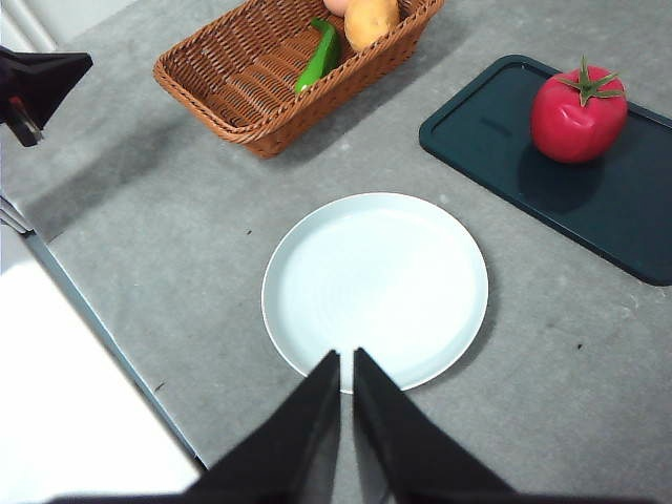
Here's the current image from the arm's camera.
Is the tomato at (x=578, y=111) too wide for the jaws at an opening of 4.2 inches?
No.

Taking the plate at (x=375, y=287) as the fixed target, in which direction, right or left, must the tray at (x=588, y=201) travel within the frame?
Left.

Relative to the tomato at (x=578, y=111), which way is the plate at (x=375, y=287) in the photo: right or left?
Left.

To head to the tomato at (x=578, y=111), should the plate at (x=375, y=287) move down or up in the image?
Up.

In the frame, which way do you look from the plate at (x=375, y=287) to find the tray at (x=588, y=201): down or up?
Up.

